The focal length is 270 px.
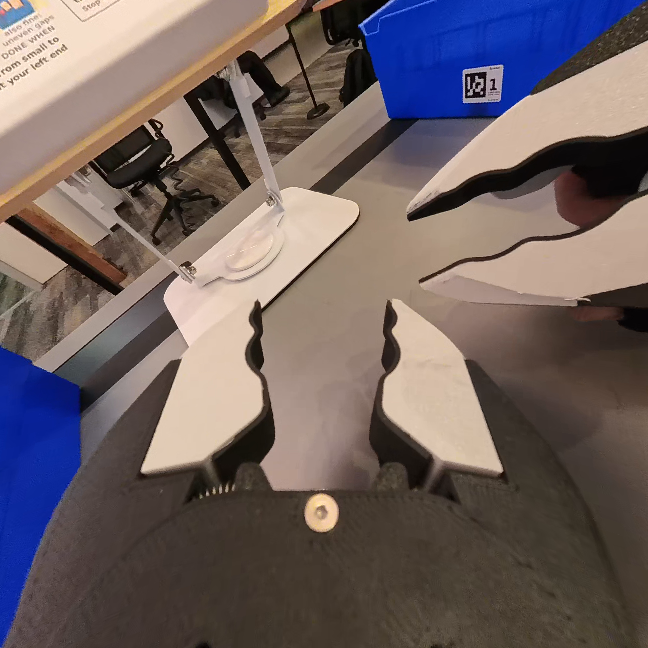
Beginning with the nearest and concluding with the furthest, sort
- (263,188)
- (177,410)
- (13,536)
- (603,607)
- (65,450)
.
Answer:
(603,607)
(177,410)
(13,536)
(65,450)
(263,188)

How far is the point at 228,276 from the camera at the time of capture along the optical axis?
29.8cm

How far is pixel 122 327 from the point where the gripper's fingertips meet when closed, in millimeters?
326

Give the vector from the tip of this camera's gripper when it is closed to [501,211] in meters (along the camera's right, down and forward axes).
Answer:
(0.141, -0.079, 0.073)

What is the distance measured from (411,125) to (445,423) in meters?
0.405

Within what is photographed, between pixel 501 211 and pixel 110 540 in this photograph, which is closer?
pixel 110 540

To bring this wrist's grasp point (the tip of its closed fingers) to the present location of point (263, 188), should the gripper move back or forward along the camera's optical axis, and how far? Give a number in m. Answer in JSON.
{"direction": "forward", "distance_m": 0.275}

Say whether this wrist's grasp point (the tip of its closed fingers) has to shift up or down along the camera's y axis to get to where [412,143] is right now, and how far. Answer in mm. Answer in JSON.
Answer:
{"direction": "up", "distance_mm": 204}

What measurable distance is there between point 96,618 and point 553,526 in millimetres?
76

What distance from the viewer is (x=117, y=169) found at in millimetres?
2021

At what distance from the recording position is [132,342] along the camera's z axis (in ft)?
1.040

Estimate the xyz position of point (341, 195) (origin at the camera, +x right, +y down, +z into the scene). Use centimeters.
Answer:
(2.0, -15.0, 31.9)

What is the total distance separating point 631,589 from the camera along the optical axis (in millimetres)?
97

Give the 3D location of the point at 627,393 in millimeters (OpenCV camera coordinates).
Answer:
(141, 32, 127)

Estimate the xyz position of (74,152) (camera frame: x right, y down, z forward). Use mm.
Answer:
(-151, -103, 164)

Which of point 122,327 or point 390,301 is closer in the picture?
point 390,301

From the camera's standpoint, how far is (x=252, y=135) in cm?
26.2

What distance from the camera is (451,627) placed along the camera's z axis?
0.037 metres

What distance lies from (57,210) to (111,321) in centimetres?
365.4

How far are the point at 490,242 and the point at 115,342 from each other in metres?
0.407

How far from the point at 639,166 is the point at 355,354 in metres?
0.156

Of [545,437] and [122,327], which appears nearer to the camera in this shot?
[545,437]

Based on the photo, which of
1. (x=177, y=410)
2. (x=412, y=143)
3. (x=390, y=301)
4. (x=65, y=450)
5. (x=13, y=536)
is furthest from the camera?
(x=412, y=143)

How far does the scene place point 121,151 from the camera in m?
2.127

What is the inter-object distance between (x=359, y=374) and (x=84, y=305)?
115.52 inches

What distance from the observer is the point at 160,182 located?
7.040 feet

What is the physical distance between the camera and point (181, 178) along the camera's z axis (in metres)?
3.354
